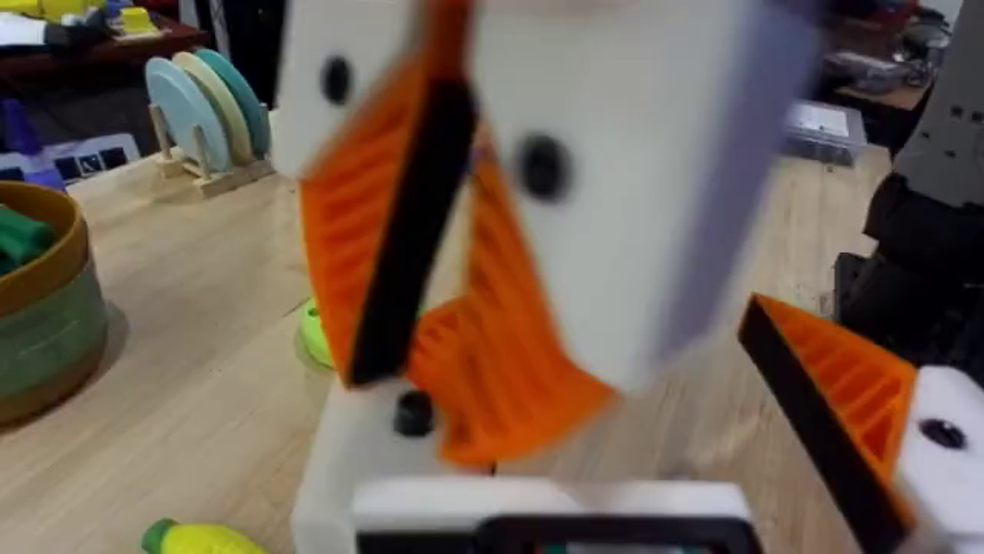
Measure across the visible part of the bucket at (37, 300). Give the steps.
Actual span ~ 13.8 cm
Opposite edges: (54, 190), (54, 405)
Span in the image = 405 - 190 = 215 px
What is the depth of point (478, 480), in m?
0.129
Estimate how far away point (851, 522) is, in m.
0.117
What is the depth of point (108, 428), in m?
0.335
